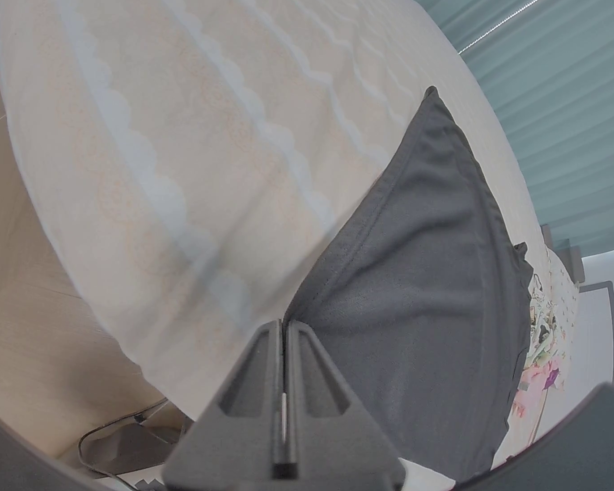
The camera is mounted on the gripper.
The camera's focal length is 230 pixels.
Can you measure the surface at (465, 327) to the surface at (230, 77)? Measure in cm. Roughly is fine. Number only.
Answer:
31
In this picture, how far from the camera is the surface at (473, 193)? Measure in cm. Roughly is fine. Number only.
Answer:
29
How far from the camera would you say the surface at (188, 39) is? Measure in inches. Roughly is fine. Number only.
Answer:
4
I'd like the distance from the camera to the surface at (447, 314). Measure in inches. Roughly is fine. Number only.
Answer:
8
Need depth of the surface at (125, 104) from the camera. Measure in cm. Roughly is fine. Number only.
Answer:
8
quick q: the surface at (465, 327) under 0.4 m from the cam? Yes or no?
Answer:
yes
